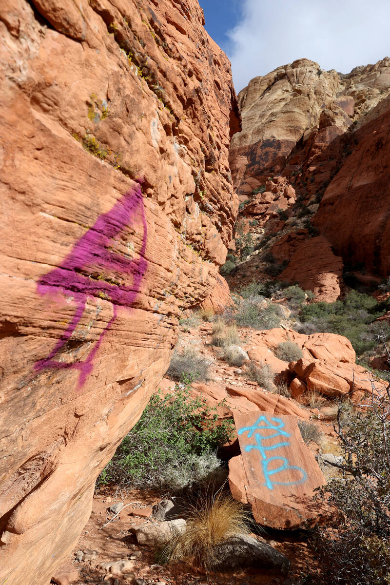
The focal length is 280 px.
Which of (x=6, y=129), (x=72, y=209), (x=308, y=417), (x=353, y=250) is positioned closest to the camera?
(x=6, y=129)

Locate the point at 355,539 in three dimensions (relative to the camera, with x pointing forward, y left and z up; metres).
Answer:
(2.39, -1.39, -2.14)

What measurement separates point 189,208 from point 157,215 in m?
1.04

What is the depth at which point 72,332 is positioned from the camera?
1.55m

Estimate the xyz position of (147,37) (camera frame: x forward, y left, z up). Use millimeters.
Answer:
(2145, 366, 1983)

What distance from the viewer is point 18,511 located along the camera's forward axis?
1538mm

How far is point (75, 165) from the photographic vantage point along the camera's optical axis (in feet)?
4.78

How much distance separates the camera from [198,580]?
2.35 metres

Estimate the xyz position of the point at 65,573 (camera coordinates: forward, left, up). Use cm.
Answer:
(219, 103, -223)

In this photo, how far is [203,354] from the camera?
7.12 m

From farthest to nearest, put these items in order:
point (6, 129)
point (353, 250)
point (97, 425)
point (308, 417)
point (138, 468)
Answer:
1. point (353, 250)
2. point (308, 417)
3. point (138, 468)
4. point (97, 425)
5. point (6, 129)

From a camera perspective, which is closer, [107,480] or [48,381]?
[48,381]

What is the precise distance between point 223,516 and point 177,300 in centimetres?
226

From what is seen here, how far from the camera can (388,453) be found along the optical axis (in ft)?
8.25

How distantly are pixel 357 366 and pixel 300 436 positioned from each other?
455 cm

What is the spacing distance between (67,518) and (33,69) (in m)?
2.82

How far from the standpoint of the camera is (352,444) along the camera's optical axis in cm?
264

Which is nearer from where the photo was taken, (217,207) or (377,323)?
(217,207)

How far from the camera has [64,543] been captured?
85.8 inches

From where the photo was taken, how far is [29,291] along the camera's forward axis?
1277 millimetres

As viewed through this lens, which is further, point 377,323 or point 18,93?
point 377,323

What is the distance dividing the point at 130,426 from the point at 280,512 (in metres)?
1.96

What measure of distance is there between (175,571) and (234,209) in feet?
18.5
